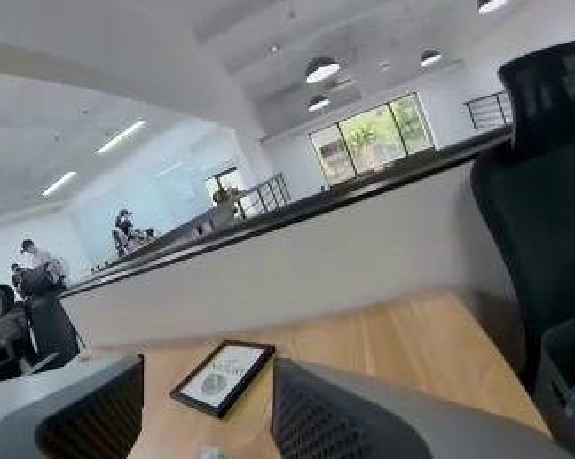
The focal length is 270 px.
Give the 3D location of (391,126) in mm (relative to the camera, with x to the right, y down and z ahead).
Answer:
(2632, -2479, 6564)

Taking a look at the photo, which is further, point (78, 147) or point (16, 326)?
point (78, 147)

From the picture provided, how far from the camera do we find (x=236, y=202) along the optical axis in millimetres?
3352

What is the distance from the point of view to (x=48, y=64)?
915mm

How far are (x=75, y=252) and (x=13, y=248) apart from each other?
1639mm

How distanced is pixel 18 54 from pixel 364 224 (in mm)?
1616

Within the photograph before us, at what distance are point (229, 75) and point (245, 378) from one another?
232.77 inches

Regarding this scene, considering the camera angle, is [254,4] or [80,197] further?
[80,197]

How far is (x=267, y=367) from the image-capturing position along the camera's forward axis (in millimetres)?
522

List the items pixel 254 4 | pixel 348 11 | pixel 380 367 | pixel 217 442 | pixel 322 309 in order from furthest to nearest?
pixel 348 11 → pixel 254 4 → pixel 322 309 → pixel 380 367 → pixel 217 442

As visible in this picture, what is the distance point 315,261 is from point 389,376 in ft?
0.961

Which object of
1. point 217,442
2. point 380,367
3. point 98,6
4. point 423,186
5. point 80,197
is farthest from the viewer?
point 80,197

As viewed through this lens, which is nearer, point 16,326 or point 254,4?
point 16,326

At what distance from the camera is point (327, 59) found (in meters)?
3.520

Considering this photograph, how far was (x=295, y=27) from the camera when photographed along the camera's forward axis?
4518 mm

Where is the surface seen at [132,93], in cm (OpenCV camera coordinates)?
(-118.4, -113.4, 176.8)

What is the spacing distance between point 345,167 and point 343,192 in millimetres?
6383

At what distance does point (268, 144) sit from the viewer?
676.6 cm

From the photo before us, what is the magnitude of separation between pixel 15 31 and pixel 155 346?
158.2cm

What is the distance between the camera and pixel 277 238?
63.0 cm

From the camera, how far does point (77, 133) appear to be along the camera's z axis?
4211 millimetres

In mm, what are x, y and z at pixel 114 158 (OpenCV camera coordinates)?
(-3857, -1689, 5135)

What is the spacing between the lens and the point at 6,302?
128 millimetres
